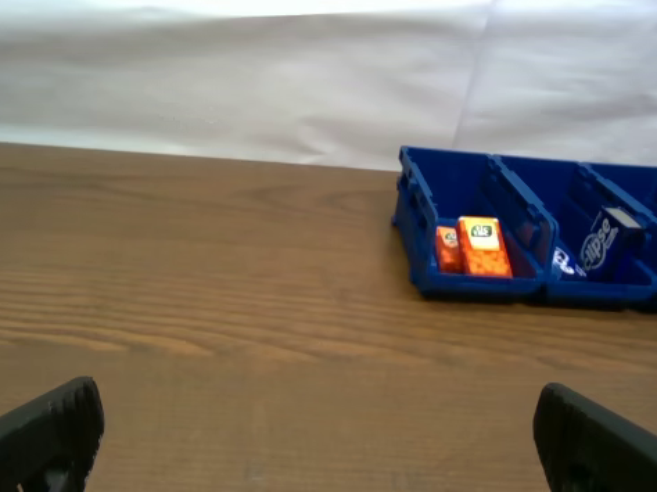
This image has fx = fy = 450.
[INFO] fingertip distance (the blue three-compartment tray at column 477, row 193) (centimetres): 44
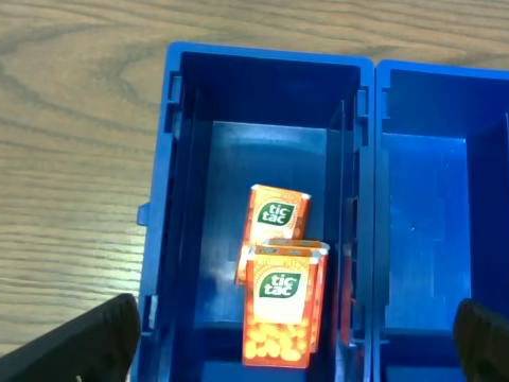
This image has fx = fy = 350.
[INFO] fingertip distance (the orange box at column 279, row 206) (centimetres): 11
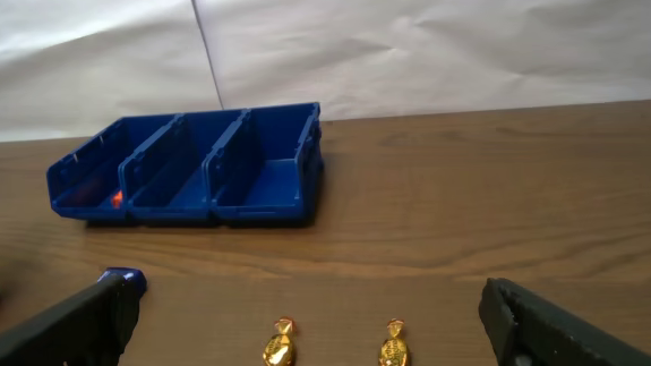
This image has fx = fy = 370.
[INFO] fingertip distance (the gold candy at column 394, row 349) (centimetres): 18
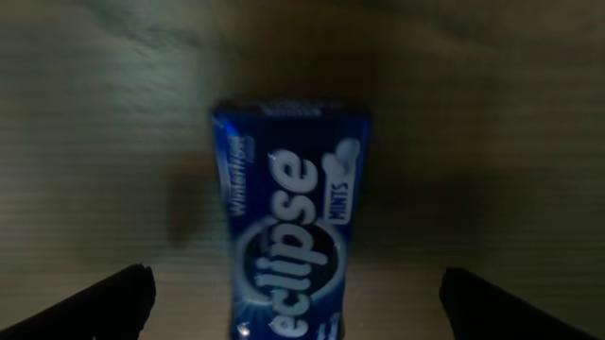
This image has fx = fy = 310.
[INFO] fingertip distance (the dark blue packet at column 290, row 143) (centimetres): 5
